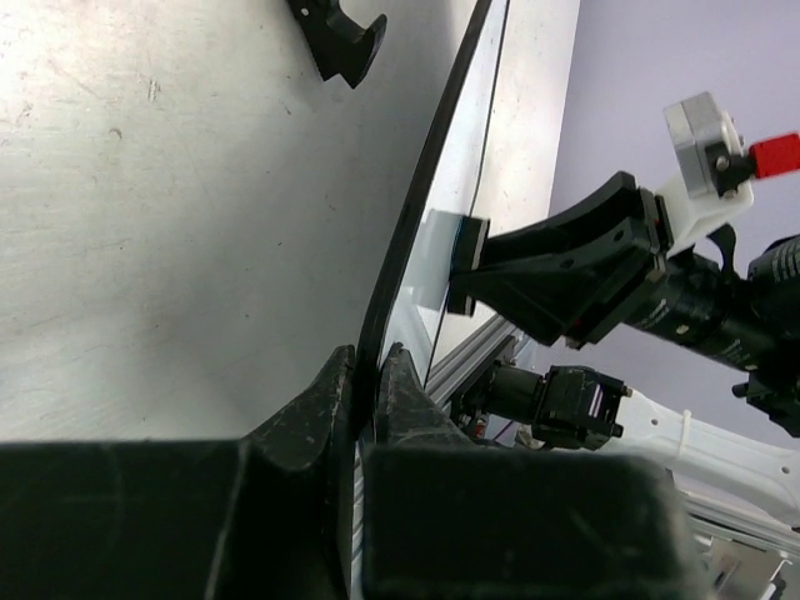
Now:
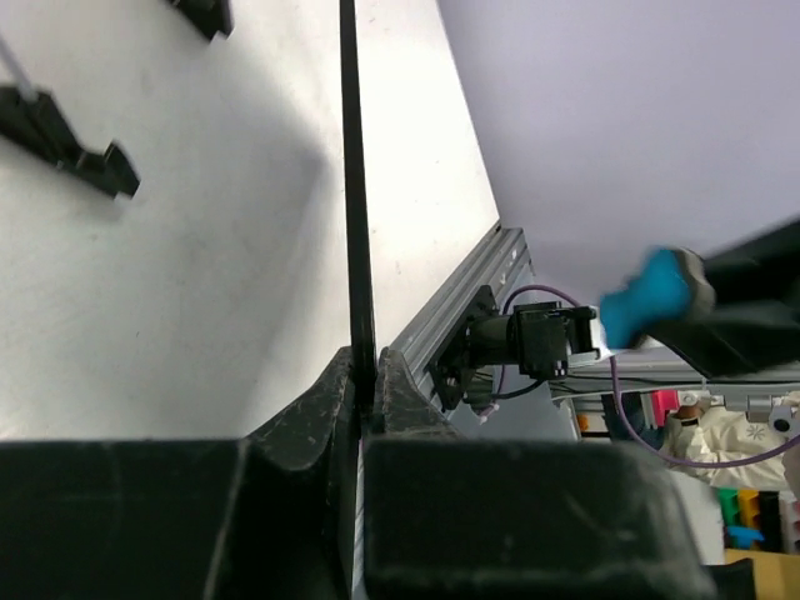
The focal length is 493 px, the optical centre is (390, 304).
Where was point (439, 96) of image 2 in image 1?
[544, 140]
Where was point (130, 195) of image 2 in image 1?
[350, 86]
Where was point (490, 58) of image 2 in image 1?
[591, 127]
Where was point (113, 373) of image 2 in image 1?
[243, 276]
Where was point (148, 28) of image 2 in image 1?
out of view
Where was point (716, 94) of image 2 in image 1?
hidden
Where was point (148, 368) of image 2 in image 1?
[272, 287]
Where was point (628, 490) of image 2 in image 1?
on the gripper
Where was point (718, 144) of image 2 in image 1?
hidden
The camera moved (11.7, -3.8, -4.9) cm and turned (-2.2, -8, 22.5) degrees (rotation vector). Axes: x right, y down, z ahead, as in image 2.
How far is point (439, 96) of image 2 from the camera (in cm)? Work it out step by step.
In image 1: (544, 140)
Lens distortion: small
Without the rotation = (544, 140) rotated by (2.2, 8, -22.5) degrees = (540, 48)
Shift in x = 540 - 439 = 101 px
Pixels from centre = 540 - 390 = 150 px
Depth = (focal length * move right - pixels from centre * move ahead) / shift = (493 * 11.7 - 150 * (-4.9)) / 101 = (5768.1 - (-735)) / 101 = 6503.1 / 101 = 64.4 cm
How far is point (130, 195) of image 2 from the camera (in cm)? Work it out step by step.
In image 1: (350, 86)
Lens distortion: small
Without the rotation = (350, 86) rotated by (2.2, 8, -22.5) degrees = (333, 85)
Shift in x = 333 - 130 = 203 px
Pixels from centre = 333 - 390 = -57 px
Depth = (focal length * move right - pixels from centre * move ahead) / shift = (493 * 11.7 - (-57) * (-4.9)) / 203 = (5768.1 - 279.3) / 203 = 5488.8 / 203 = 27.0 cm
